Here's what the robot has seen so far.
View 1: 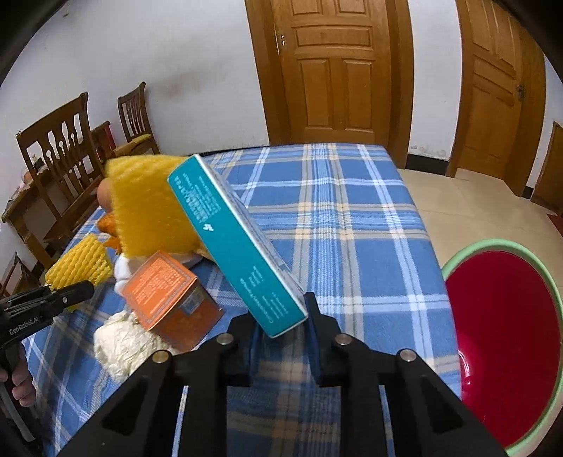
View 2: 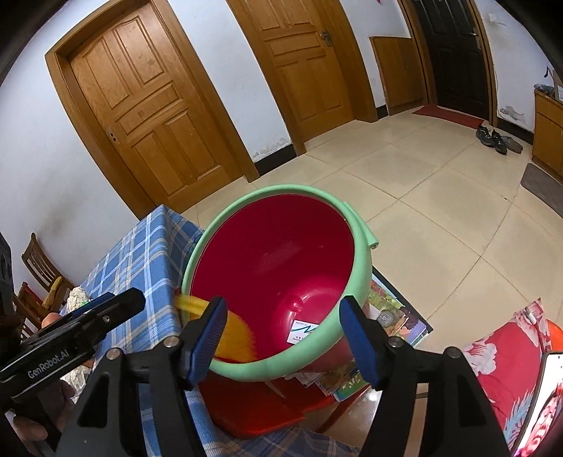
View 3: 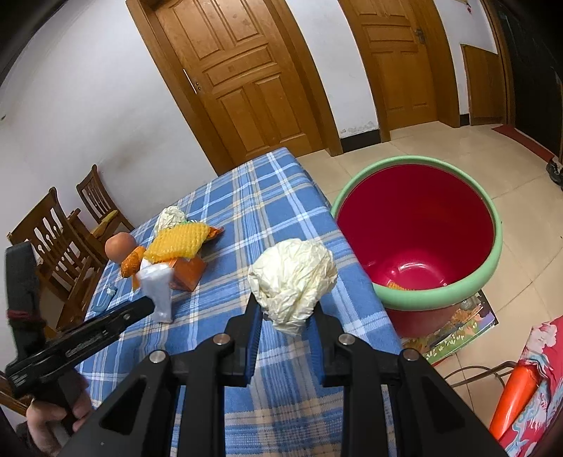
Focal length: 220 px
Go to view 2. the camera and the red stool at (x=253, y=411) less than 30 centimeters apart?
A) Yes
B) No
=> A) Yes
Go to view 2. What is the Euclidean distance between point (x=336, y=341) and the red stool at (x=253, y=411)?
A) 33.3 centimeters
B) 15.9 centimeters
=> B) 15.9 centimeters
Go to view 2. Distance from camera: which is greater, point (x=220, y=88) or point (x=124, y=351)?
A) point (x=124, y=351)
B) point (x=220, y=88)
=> B) point (x=220, y=88)
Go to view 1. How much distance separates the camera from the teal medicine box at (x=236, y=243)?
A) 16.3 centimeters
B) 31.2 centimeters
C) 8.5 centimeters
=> C) 8.5 centimeters
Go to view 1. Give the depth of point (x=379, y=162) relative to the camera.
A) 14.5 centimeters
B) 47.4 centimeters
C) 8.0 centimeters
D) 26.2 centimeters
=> D) 26.2 centimeters
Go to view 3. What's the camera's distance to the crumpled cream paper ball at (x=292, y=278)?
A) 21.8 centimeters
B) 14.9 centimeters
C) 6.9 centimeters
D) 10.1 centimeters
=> D) 10.1 centimeters
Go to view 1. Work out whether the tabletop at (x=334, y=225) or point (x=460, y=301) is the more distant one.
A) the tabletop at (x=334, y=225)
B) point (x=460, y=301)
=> B) point (x=460, y=301)
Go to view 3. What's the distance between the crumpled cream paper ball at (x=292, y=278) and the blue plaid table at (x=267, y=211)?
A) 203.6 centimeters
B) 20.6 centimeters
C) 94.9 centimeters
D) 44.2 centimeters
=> B) 20.6 centimeters
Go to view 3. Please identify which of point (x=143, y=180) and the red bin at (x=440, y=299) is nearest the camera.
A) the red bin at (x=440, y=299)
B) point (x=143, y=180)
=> A) the red bin at (x=440, y=299)
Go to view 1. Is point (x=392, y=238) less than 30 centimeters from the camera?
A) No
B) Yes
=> B) Yes
